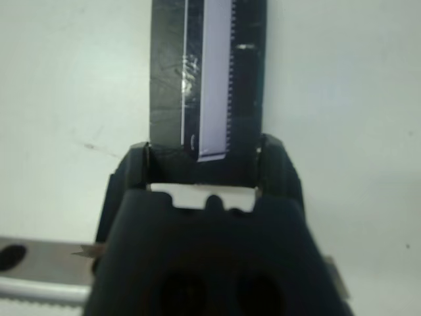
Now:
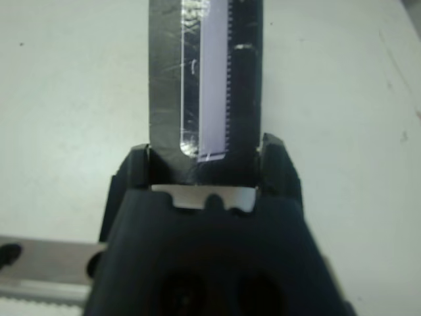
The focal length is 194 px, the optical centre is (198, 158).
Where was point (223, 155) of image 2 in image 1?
moved
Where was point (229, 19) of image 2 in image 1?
moved
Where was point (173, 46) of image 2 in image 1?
moved
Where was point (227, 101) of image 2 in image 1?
moved
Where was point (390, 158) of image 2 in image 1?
out of view
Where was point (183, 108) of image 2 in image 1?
moved
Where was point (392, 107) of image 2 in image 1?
out of view
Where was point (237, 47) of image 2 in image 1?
moved
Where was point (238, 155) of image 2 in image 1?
moved
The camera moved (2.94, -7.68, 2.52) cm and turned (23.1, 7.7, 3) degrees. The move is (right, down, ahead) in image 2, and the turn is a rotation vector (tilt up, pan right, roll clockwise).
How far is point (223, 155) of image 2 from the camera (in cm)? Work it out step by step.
Match in image 1: it moved, so can't triangulate
Depth by eye: about 9.6 cm
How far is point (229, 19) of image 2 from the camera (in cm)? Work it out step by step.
Match in image 1: it moved, so can't triangulate
Depth by eye: about 9.4 cm
